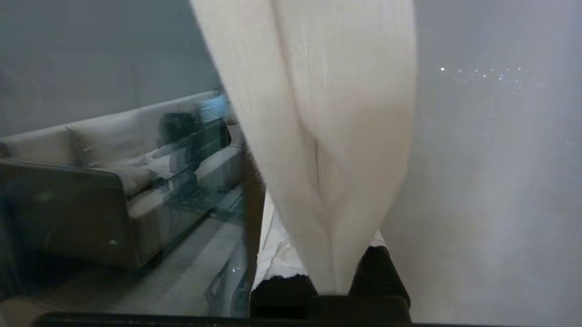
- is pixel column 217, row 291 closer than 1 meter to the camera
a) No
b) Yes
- a
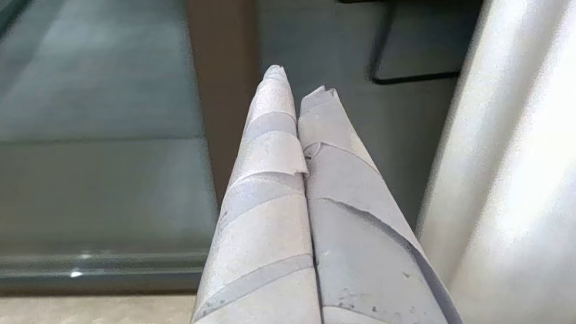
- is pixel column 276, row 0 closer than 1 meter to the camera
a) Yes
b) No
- b
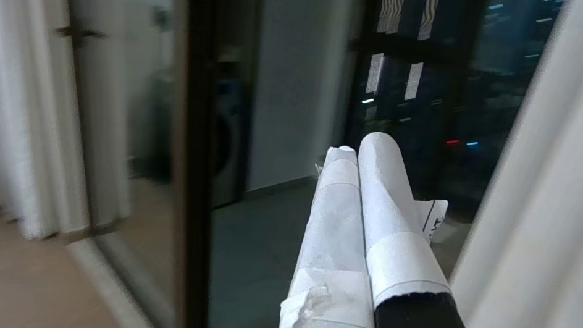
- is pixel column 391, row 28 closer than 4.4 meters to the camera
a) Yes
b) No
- a
